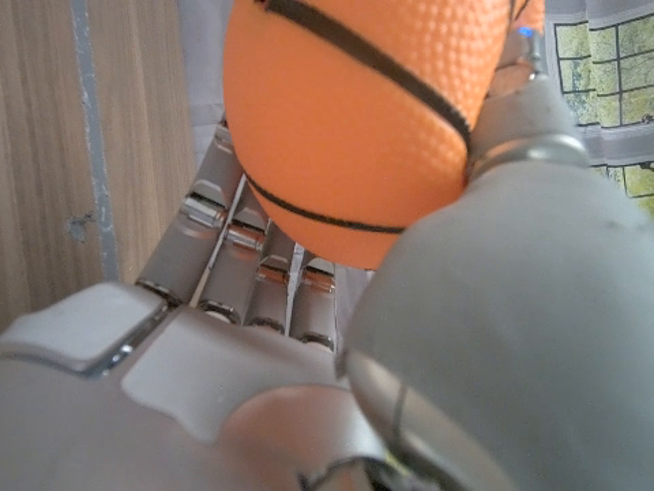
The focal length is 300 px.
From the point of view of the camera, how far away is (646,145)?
0.629 meters

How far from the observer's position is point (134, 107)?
28.7cm

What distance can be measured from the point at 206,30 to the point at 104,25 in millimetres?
286

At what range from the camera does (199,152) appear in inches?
19.29

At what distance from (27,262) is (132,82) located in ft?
0.730

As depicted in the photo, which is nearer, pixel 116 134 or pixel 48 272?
pixel 48 272

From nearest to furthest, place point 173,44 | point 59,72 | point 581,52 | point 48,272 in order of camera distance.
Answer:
point 48,272, point 59,72, point 173,44, point 581,52

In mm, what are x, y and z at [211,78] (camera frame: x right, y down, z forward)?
(-194, -256, 494)

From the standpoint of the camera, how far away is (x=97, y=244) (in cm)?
20.2

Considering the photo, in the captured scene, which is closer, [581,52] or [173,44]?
[173,44]

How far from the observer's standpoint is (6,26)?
0.150 meters

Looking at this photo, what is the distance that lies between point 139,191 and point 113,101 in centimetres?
7.3

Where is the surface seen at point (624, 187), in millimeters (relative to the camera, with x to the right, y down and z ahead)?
(551, -98, 636)

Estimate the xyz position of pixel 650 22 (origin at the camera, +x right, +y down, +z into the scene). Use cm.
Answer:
(56.6, -36.3, 61.7)

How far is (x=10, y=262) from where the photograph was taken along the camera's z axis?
0.437ft

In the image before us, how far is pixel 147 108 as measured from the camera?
0.321 metres

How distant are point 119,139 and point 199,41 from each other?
1.094 feet

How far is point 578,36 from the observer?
23.80 inches

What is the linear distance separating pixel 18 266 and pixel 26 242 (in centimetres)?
1.3

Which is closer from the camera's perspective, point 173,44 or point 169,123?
point 169,123

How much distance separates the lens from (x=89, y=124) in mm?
210

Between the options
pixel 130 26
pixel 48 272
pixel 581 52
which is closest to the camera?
pixel 48 272

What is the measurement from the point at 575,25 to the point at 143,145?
0.746m
